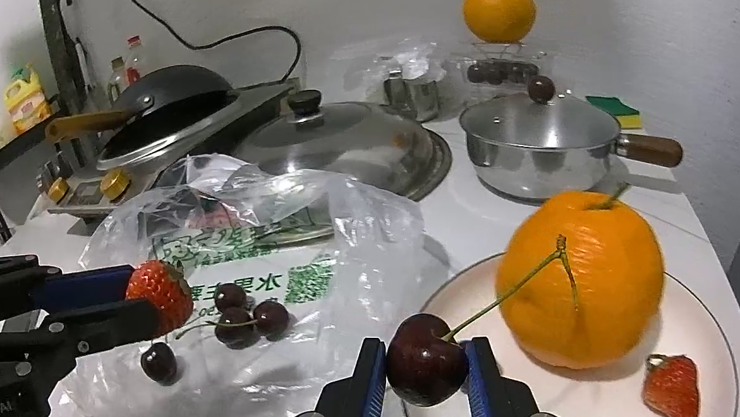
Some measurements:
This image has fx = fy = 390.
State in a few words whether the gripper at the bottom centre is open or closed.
Closed around a cherry
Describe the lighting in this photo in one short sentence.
The scene is lit by fairly even, slightly dim indoor light.
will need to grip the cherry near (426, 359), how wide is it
~2.3 cm
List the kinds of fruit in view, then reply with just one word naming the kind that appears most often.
Cherries
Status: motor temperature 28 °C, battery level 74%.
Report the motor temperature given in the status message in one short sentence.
The motor temperature is 28 °C.
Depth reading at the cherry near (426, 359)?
~10.9 cm
